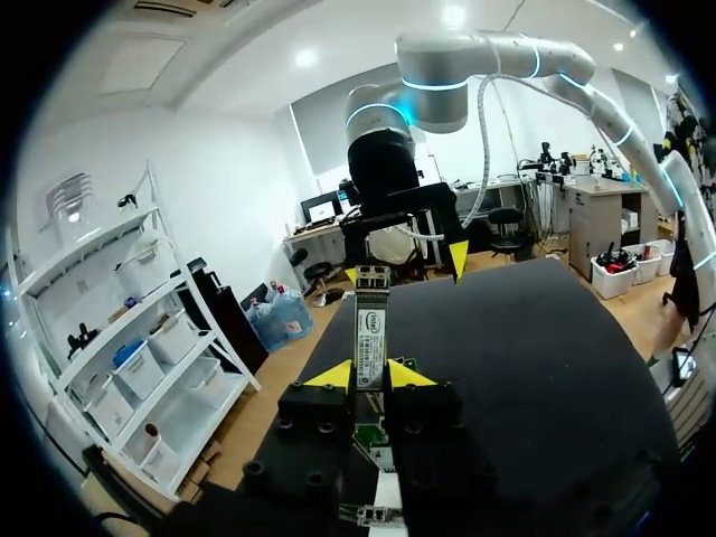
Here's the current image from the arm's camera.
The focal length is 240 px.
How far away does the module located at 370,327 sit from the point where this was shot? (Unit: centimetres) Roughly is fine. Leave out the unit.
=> 10
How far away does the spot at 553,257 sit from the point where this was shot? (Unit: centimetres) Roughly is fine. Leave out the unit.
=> 54
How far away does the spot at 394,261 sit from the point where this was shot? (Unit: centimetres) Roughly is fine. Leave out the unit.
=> 203
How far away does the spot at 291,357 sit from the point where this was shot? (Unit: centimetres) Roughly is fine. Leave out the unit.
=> 177
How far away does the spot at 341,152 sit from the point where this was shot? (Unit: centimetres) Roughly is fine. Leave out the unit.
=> 286
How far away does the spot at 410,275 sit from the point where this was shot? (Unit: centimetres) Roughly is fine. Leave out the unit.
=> 223
